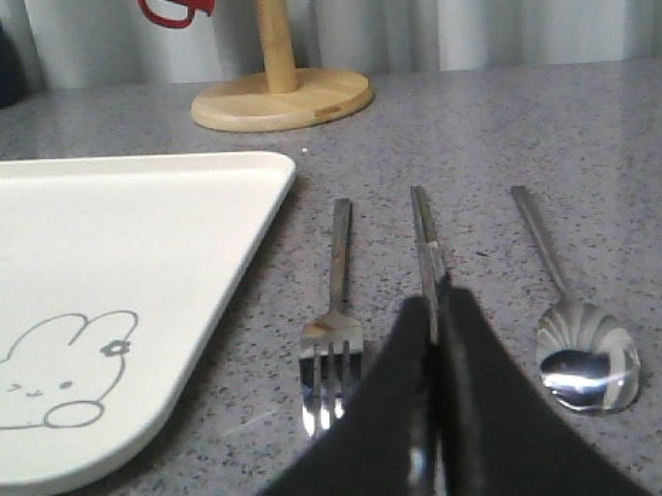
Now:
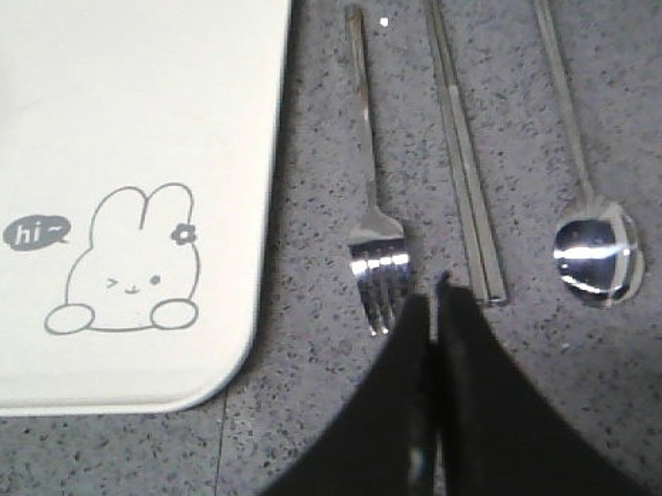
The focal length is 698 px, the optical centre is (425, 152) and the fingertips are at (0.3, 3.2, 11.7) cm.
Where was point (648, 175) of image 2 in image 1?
[638, 308]
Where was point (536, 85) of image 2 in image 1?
[518, 247]
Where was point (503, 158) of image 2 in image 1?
[481, 295]
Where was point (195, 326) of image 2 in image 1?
[94, 424]
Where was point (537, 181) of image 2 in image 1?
[518, 311]
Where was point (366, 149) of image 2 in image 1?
[334, 280]
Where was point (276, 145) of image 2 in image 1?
[239, 282]
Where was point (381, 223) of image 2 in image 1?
[339, 321]
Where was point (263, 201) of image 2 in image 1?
[210, 319]
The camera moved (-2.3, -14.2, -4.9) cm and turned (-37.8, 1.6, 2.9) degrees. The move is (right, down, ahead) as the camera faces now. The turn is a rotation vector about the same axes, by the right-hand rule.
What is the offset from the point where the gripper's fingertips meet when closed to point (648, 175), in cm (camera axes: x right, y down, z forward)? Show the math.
In image 1: (638, 308)
Lens distortion: small
Without the rotation = (638, 308) rotated by (37.8, -1.6, -2.9) degrees = (629, -188)
Shift in y = -188 - 175 = -363 px
Pixels from centre = -188 - 152 = -340 px
Depth = (focal length × move down - pixels from centre × move ahead) / shift = (698 × (-14.2) - (-340) × (-4.9)) / (-363) = (-9911.6 - 1666) / (-363) = -11577.6 / (-363) = 31.9 cm
Right of the camera = (x - centre x) × depth / focal length = (648 - 425) × 31.9 / 698 = 10.2 cm
Down from the camera = (y - centre y) × depth / focal length = (175 - 152) × 31.9 / 698 = 1.1 cm
From the fingertips = (right, down, depth) - fingertips = (10.2, 1.1, 31.9) - (0.3, 3.2, 11.7) = (9.9, -2.1, 20.2) cm
Between the fingers? no
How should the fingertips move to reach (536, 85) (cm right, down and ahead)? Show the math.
In image 1: (518, 247)
Lens distortion: small
Without the rotation = (518, 247) rotated by (37.8, -1.6, -2.9) degrees = (502, -257)
Shift in y = -257 - 85 = -342 px
Pixels from centre = -257 - 152 = -409 px
Depth = (focal length × move down - pixels from centre × move ahead) / shift = (698 × (-14.2) - (-409) × (-4.9)) / (-342) = (-9911.6 - 2004.1) / (-342) = -11915.7 / (-342) = 34.8 cm
Right of the camera = (x - centre x) × depth / focal length = (536 - 425) × 34.8 / 698 = 5.5 cm
Down from the camera = (y - centre y) × depth / focal length = (85 - 152) × 34.8 / 698 = -3.3 cm
From the fingertips = (right, down, depth) - fingertips = (5.5, -3.3, 34.8) - (0.3, 3.2, 11.7) = (5.2, -6.5, 23.1) cm
Between the fingers? no
